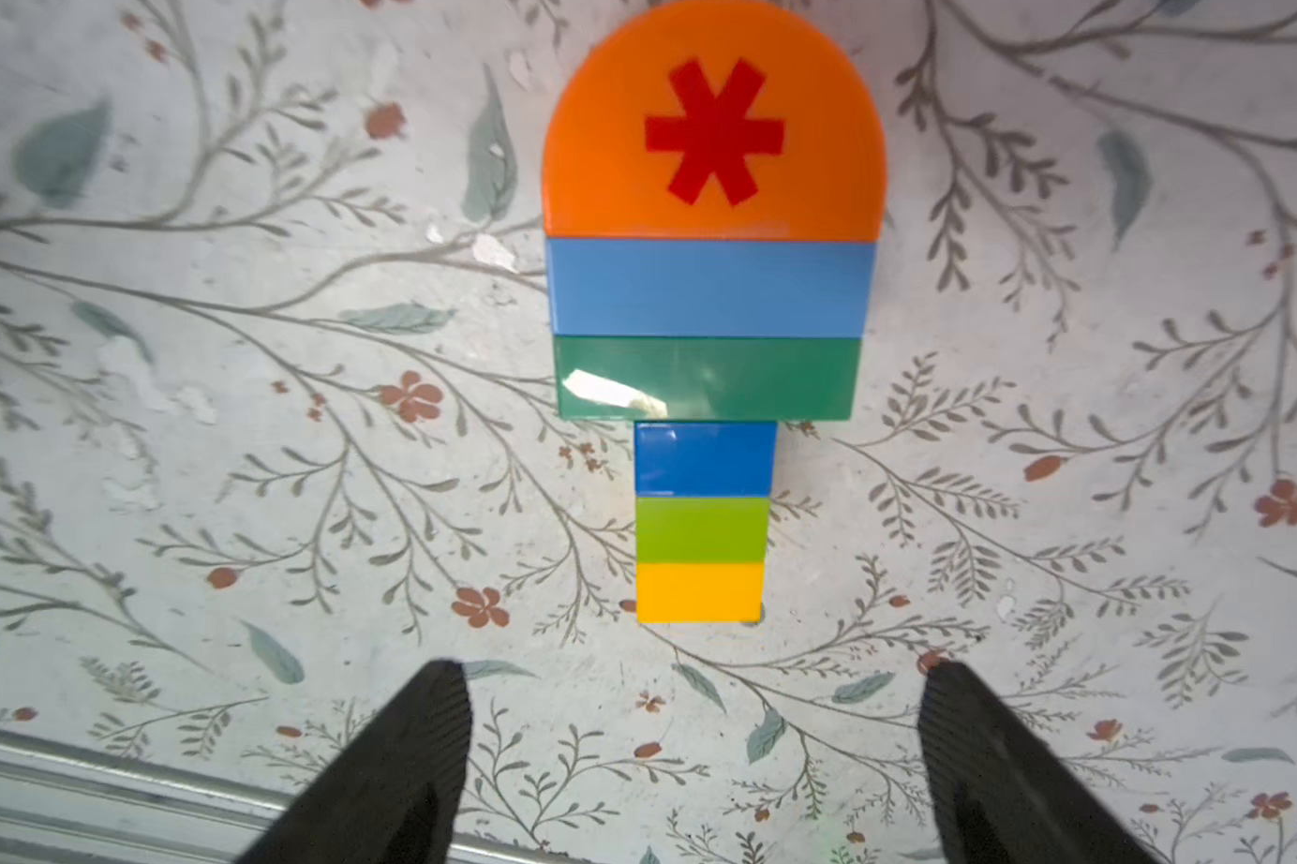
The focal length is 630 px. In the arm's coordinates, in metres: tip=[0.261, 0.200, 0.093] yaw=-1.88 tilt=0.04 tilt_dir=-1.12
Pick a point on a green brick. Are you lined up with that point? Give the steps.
Green brick: at (715, 380)
Where the gripper would land: (690, 476)
Gap right in the image ≈ 0.005 m
Gap up in the image ≈ 0.028 m
Image right, in the arm's axes = (cos(yaw), sin(yaw)) = (cos(-1.88), sin(-1.88)) = (-0.304, -0.953)
Image up, in the arm's axes = (-sin(yaw), cos(yaw)) = (0.953, -0.304)
Move = gap right × image right + gap up × image up = 0.005 × (-0.304, -0.953) + 0.028 × (0.953, -0.304) = (0.025, -0.013) m
New position = tip + move = (0.261, 0.200) + (0.025, -0.013) = (0.286, 0.187) m
Distance to move = √(0.025² + (-0.013)²) = 0.028 m
Lined up (within 0.02 m)? 0.028 ≥ 0.02, so no
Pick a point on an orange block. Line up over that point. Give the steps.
Orange block: at (809, 193)
Where the gripper would land: (690, 476)
Gap right in the image ≈ 0.021 m
Gap up in the image ≈ 0.061 m
Image right, in the arm's axes = (cos(yaw), sin(yaw)) = (cos(-1.88), sin(-1.88)) = (-0.304, -0.953)
Image up, in the arm's axes = (-sin(yaw), cos(yaw)) = (0.953, -0.304)
Move = gap right × image right + gap up × image up = 0.021 × (-0.304, -0.953) + 0.061 × (0.953, -0.304) = (0.052, -0.039) m
New position = tip + move = (0.261, 0.200) + (0.052, -0.039) = (0.313, 0.161) m
Distance to move = √(0.052² + (-0.039)²) = 0.065 m
Lined up already (within 0.02 m)? 0.065 ≥ 0.02, so no
